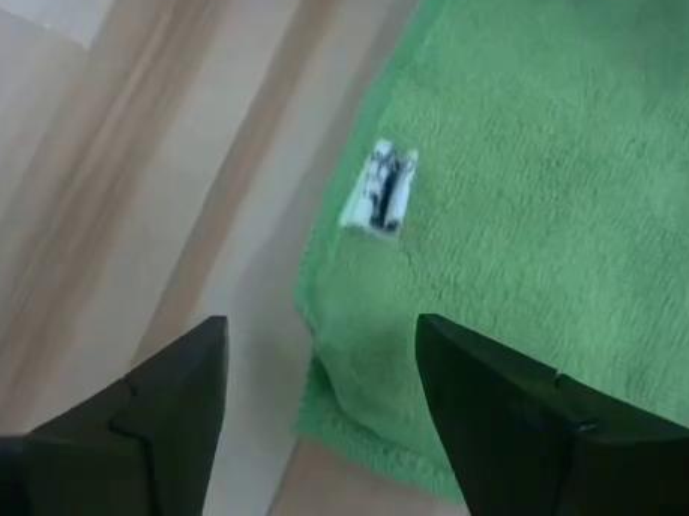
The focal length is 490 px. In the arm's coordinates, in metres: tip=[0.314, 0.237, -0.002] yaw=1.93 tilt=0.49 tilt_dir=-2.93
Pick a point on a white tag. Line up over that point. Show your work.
White tag: at (379, 186)
Where the gripper would land: (318, 329)
Error right in the picture ≈ 0.017 m
Error up in the picture ≈ 0.035 m
Picture right, in the arm's axes = (cos(yaw), sin(yaw)) = (cos(1.93), sin(1.93)) = (-0.352, 0.936)
Picture up, in the arm's axes = (-sin(yaw), cos(yaw)) = (-0.936, -0.352)
Move = error right · picture right + error up · picture up = 0.017 · (-0.352, 0.936) + 0.035 · (-0.936, -0.352) = (-0.039, 0.004) m
Target = tip + move = (0.314, 0.237) + (-0.039, 0.004) = (0.275, 0.241) m
Length of the move = √((-0.039)² + 0.004²) = 0.039 m
Lined up already (within 0.02 m)? 0.039 ≥ 0.02, so no
